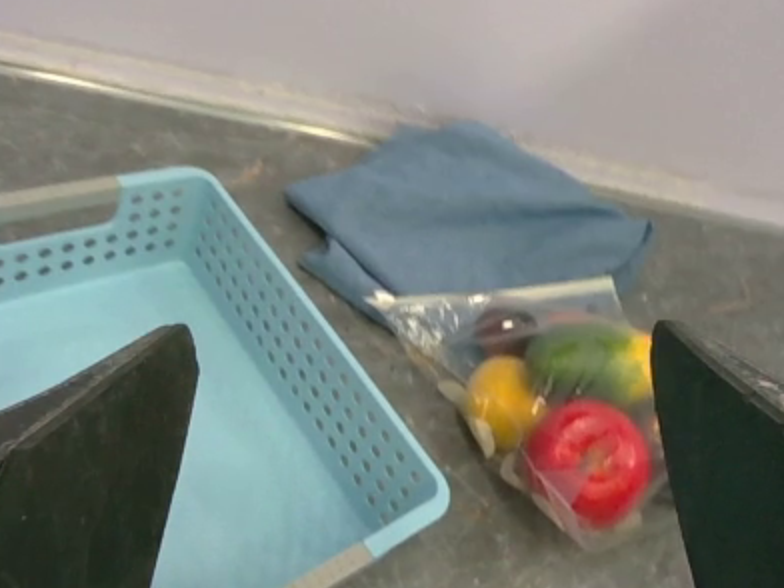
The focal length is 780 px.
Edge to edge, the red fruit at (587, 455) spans 7.3 cm.
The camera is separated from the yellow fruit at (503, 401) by 52.9 cm.
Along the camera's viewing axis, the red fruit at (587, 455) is 47.0 cm out.
